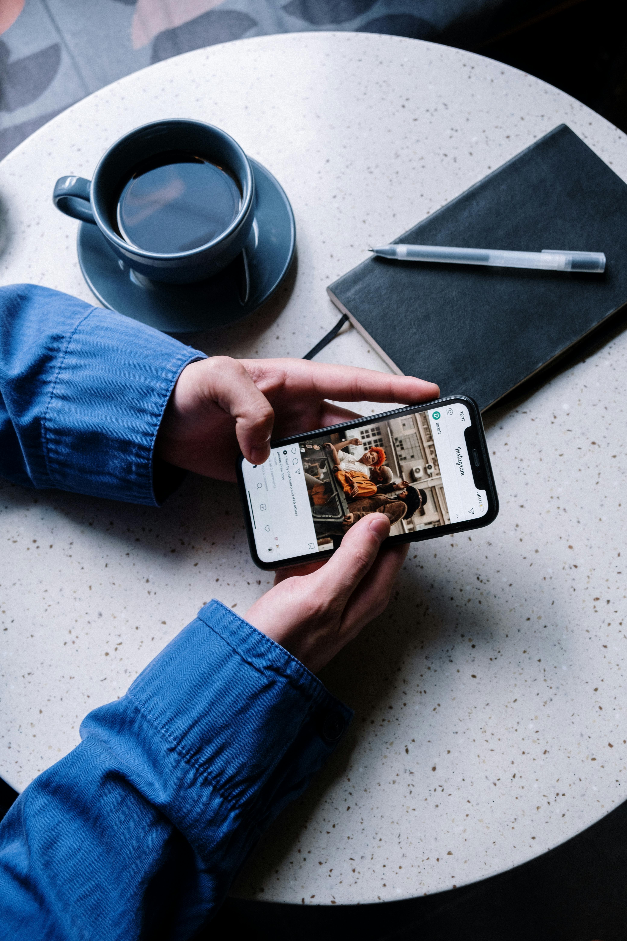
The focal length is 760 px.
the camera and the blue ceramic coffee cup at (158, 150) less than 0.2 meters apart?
no
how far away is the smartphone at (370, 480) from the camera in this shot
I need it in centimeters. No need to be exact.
It's 45 centimeters away.
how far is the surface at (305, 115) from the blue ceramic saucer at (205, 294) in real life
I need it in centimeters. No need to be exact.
Roughly 16 centimeters in a straight line.
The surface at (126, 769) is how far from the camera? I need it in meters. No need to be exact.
The surface at (126, 769) sits about 0.40 meters away.
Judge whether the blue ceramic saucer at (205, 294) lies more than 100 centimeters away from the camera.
no
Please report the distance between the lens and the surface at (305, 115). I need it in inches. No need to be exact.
21 inches or so.
